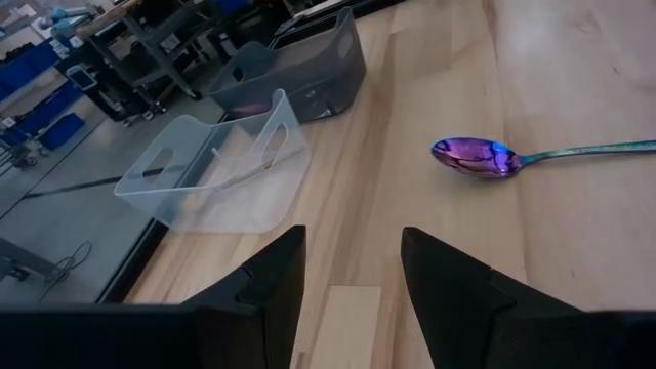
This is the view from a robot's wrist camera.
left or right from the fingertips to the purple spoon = right
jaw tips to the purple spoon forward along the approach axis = 0.15m
